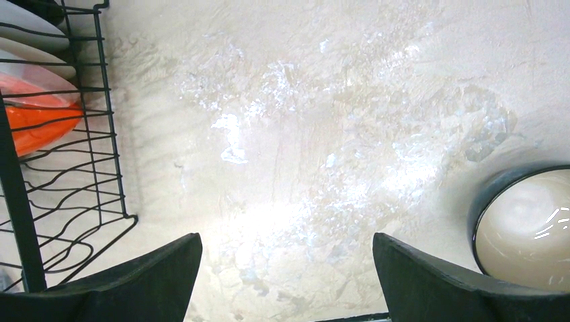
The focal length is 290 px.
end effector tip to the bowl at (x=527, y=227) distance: 27.8 centimeters
